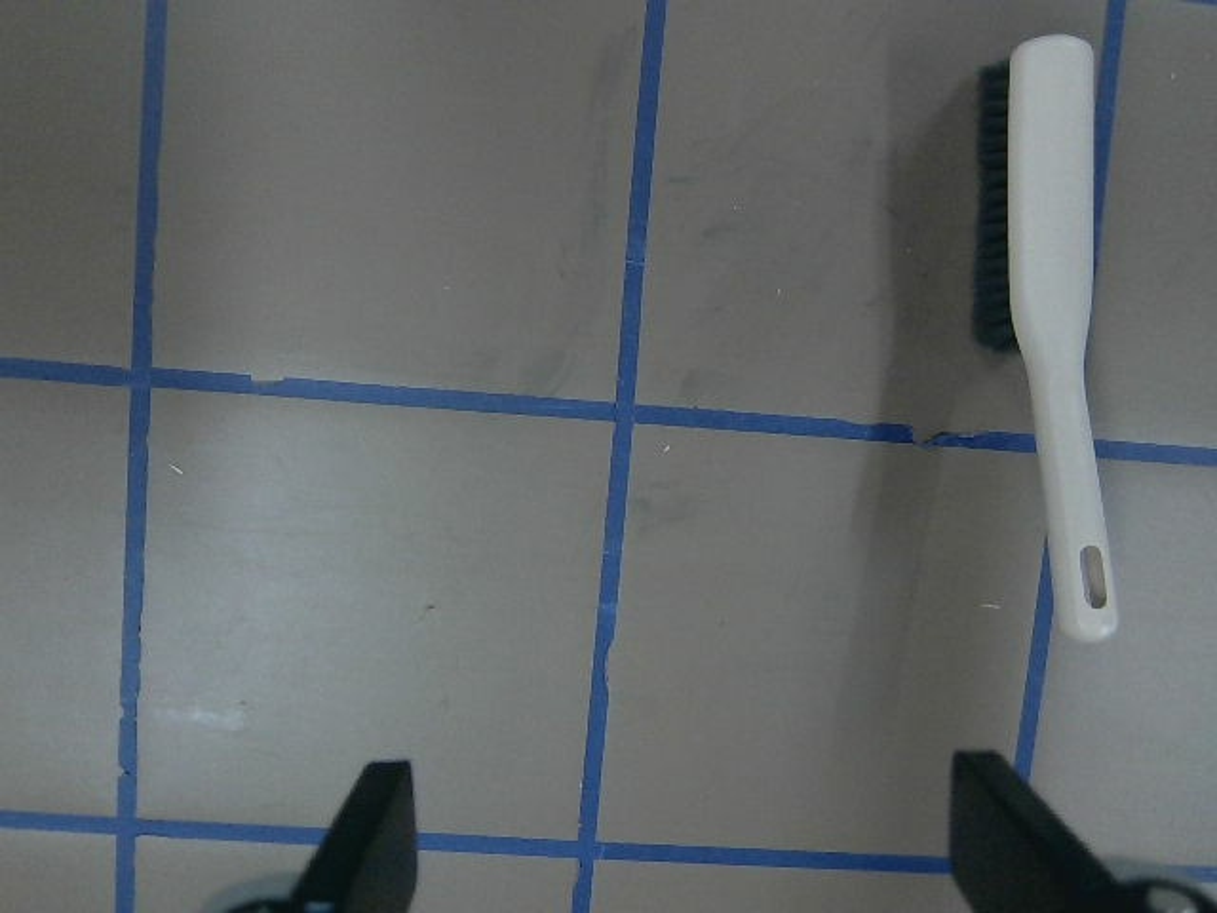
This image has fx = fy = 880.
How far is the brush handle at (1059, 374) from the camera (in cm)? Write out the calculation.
True span ≈ 27.0 cm
Edges: (1045, 39), (1071, 633)
Span in the image = √((1071 - 1045)² + (633 - 39)²) = 595 px
Depth = focal length · true span / span in the image = 880 · 27.0 / 595 = 39.9 cm
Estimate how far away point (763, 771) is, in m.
0.481
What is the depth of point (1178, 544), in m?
0.480
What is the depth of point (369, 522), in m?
0.456
